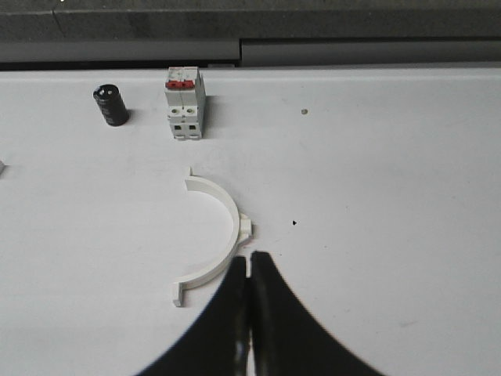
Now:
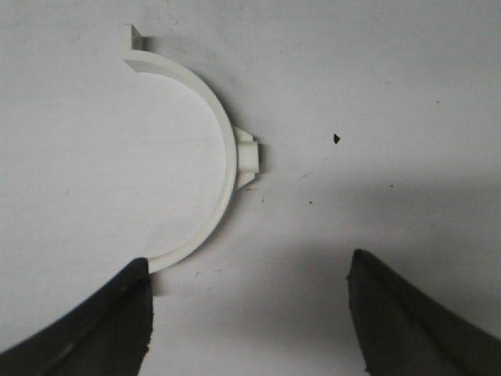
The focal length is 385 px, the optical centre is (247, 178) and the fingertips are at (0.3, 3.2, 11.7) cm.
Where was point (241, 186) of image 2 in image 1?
[240, 242]
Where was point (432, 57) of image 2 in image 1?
[343, 186]
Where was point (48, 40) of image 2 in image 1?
[143, 175]
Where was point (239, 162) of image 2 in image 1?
[241, 227]
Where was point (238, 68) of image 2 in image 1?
[242, 190]
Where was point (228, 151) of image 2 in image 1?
[235, 221]
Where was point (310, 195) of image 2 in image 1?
[280, 251]
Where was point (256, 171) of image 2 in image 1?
[249, 233]
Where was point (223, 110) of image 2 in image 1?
[234, 202]
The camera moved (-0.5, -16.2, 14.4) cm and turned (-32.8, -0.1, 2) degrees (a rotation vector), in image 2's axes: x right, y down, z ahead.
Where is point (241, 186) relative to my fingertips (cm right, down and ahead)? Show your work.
Same point in image 1: (240, 242)
Lens distortion: small
Without the rotation = (240, 242) rotated by (32.8, 0.1, -2) degrees = (238, 12)
Disparity in y = 12 - 186 = -174 px
Pixels from centre = 12 - 178 = -166 px
Depth = (focal length · move down - pixels from centre · move ahead) / disparity = (385 · (-16.2) - (-166) · 14.4) / (-174) = (-6237 - (-2390.4)) / (-174) = -3846.6 / (-174) = 22.1 cm
Right of the camera = (x - centre x) · depth / focal length = (241 - 247) · 22.1 / 385 = -0.3 cm
Down from the camera = (y - centre y) · depth / focal length = (186 - 178) · 22.1 / 385 = 0.5 cm
Offset = (right, down, depth) - fingertips = (-0.3, 0.5, 22.1) - (0.3, 3.2, 11.7) = (-0.6, -2.7, 10.4) cm
Between the fingers? no
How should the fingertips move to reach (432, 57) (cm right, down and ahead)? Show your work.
Same point in image 1: (343, 186)
Lens distortion: small
Without the rotation = (343, 186) rotated by (32.8, 0.1, -2) degrees = (357, -63)
Disparity in y = -63 - 57 = -120 px
Pixels from centre = -63 - 178 = -241 px
Depth = (focal length · move down - pixels from centre · move ahead) / disparity = (385 · (-16.2) - (-241) · 14.4) / (-120) = (-6237 - (-3470.4)) / (-120) = -2766.6 / (-120) = 23.1 cm
Right of the camera = (x - centre x) · depth / focal length = (432 - 247) · 23.1 / 385 = 11.1 cm
Down from the camera = (y - centre y) · depth / focal length = (57 - 178) · 23.1 / 385 = -7.3 cm
Offset = (right, down, depth) - fingertips = (11.1, -7.3, 23.1) - (0.3, 3.2, 11.7) = (10.8, -10.5, 11.4) cm
Between the fingers? no
